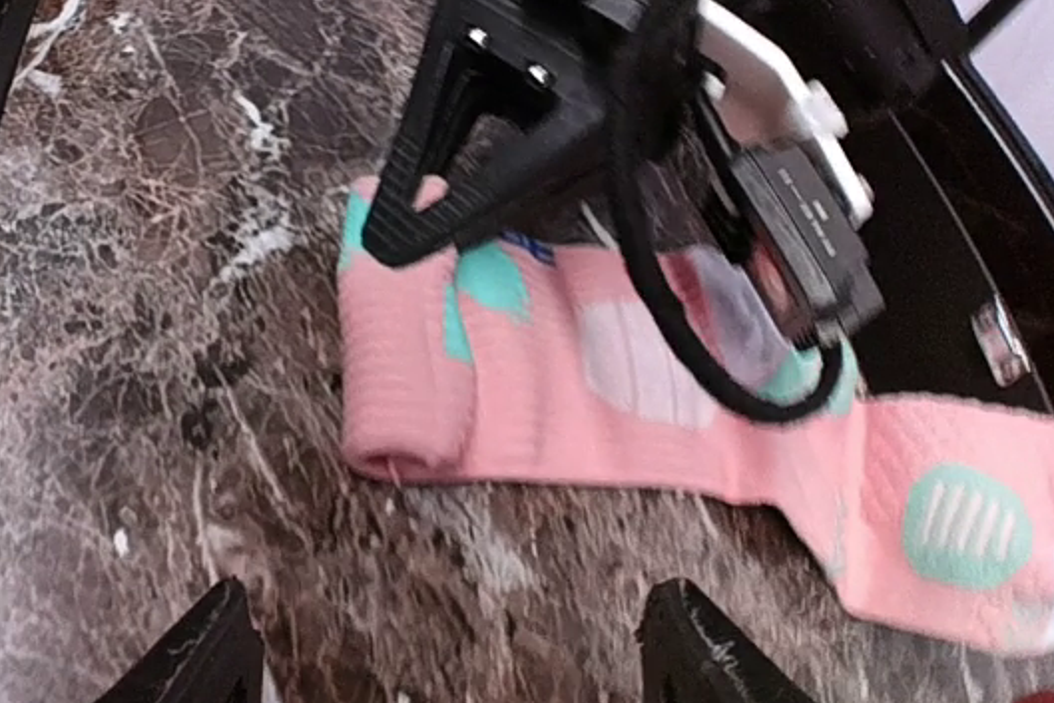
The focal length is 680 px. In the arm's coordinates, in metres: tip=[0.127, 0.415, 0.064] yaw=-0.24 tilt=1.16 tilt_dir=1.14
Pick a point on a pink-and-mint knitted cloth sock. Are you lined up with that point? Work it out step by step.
Pink-and-mint knitted cloth sock: pixel (513, 359)
Where the gripper would land if it went straight down: (356, 654)
Gap right in the picture ≈ 0.034 m
Gap up in the picture ≈ 0.077 m
Picture right, in the arm's axes = (cos(yaw), sin(yaw)) = (cos(-0.24), sin(-0.24)) = (0.971, -0.238)
Picture up, in the arm's axes = (-sin(yaw), cos(yaw)) = (0.238, 0.971)
Move = gap right × picture right + gap up × picture up = 0.034 × (0.971, -0.238) + 0.077 × (0.238, 0.971) = (0.051, 0.067) m
Goal = tip + move = (0.127, 0.415) + (0.051, 0.067) = (0.178, 0.482) m
Distance to move = √(0.051² + 0.067²) = 0.084 m
Lined up (within 0.02 m)? 0.084 ≥ 0.02, so no
